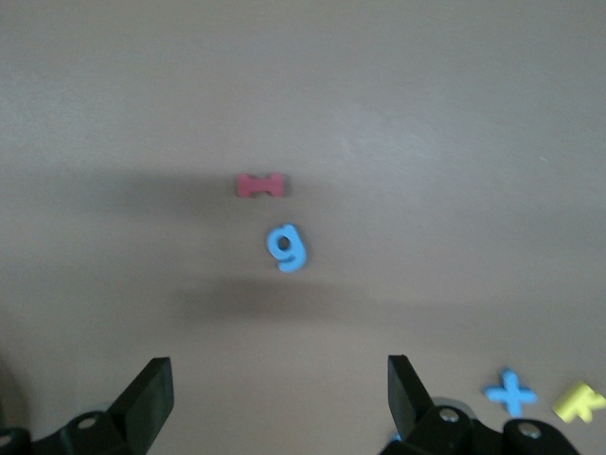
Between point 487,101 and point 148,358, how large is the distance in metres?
0.33

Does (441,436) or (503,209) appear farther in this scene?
(503,209)

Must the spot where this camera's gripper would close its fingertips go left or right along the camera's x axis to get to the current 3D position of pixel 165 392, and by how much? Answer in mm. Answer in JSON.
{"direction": "left", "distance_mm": 44}

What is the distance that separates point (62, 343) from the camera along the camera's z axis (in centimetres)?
29.8

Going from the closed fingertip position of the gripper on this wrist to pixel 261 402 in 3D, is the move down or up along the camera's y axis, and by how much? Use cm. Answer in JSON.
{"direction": "down", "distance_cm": 8.5}

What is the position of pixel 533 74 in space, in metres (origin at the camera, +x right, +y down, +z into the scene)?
(0.163, -0.110, 0.259)

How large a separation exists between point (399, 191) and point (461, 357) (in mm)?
147

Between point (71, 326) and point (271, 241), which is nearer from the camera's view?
point (271, 241)

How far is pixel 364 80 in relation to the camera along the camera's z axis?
0.26 meters

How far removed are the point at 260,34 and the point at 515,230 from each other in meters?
0.24

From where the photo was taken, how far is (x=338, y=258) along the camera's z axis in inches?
11.17

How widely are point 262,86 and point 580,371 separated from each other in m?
0.34

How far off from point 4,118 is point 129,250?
0.13 meters

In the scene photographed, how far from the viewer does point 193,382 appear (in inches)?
11.91

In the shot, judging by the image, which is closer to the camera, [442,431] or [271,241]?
[442,431]

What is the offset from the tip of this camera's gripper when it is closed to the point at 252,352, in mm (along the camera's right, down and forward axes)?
(-32, 40, 134)

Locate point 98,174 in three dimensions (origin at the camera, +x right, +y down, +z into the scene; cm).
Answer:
(-15.5, -4.1, 27.4)

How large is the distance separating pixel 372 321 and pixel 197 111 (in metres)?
0.21

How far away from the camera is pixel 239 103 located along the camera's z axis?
265 mm

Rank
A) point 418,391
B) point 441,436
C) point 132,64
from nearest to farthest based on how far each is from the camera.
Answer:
1. point 441,436
2. point 418,391
3. point 132,64

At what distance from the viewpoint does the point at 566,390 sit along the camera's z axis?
301 mm

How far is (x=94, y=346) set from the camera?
0.977 feet

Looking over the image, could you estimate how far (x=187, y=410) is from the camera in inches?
12.08

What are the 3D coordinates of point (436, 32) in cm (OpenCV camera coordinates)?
(9.2, -13.8, 25.5)

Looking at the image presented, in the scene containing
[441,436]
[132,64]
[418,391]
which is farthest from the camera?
[132,64]

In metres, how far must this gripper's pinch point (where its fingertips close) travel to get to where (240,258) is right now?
0.13

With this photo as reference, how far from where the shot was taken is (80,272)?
287mm
